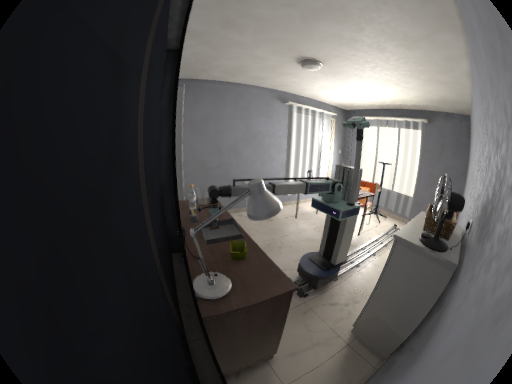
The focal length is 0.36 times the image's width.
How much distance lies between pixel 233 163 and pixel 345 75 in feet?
7.954

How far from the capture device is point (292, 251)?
2329 mm

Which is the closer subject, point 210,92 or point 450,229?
point 450,229

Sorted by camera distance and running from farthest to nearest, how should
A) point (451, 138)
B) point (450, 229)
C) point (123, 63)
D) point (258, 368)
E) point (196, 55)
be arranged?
point (451, 138)
point (196, 55)
point (258, 368)
point (450, 229)
point (123, 63)

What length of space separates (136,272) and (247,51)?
2285 mm

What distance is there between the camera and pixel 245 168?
11.287 ft

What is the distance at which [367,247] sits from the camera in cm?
232.9

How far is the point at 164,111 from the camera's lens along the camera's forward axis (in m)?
1.664

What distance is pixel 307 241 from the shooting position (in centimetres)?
258.1

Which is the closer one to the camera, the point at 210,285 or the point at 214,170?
the point at 210,285

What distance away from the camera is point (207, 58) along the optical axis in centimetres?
183.7

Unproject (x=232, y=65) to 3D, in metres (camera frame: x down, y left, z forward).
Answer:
(-1.769, 0.329, 2.115)

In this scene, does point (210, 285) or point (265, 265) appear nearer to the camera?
point (210, 285)

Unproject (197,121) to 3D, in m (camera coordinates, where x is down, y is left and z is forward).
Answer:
(-1.190, 0.988, 2.817)

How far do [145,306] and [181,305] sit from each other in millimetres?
1272

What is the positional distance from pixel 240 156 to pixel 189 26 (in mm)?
2418

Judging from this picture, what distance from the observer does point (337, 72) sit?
2010 mm

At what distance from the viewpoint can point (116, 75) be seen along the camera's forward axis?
0.838ft

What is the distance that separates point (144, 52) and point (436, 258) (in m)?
1.637

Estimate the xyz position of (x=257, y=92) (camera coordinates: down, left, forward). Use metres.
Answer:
(-1.895, -0.029, 3.124)

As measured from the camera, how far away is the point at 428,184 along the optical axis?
99.98 inches

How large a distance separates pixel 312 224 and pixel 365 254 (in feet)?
3.830

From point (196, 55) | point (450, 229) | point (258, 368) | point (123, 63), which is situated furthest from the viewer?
point (196, 55)
